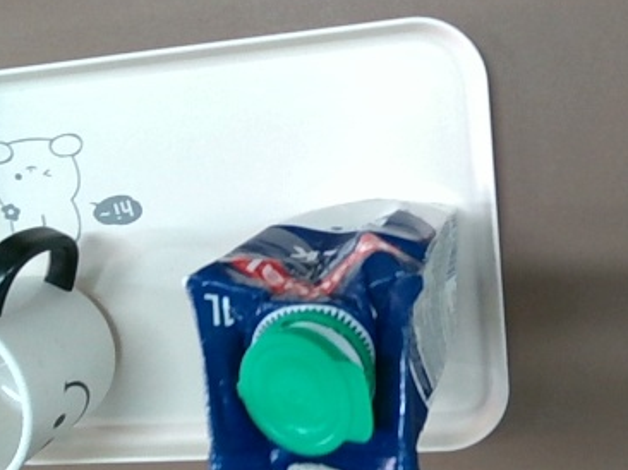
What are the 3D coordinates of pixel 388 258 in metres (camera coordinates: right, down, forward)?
(0.020, 0.006, 0.172)

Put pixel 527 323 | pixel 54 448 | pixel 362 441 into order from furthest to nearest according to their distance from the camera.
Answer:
pixel 54 448 → pixel 527 323 → pixel 362 441

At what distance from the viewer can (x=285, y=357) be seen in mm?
151

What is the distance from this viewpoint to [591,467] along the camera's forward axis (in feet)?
1.10

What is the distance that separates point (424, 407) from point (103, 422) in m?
0.28

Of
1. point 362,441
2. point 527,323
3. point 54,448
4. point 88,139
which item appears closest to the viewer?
point 362,441

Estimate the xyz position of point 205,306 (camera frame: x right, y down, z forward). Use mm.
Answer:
(-27, 18, 170)

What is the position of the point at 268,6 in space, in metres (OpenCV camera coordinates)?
(-0.022, -0.116, 0.343)

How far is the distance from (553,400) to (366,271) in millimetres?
216

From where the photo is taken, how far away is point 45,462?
40.3 cm

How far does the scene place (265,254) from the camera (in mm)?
204

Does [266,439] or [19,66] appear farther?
[19,66]

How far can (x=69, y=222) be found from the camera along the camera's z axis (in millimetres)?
381

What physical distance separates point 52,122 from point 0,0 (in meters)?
0.07

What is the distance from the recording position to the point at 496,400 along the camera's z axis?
0.34 metres

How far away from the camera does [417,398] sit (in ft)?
0.53

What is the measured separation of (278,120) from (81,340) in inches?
6.04

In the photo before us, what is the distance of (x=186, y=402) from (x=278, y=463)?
0.23 metres

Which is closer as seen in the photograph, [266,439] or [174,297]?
[266,439]

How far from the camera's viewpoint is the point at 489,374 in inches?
13.18

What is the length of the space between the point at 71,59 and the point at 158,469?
23.4 cm

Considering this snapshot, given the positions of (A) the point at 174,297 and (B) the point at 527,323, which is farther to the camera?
(A) the point at 174,297

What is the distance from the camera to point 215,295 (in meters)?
0.17
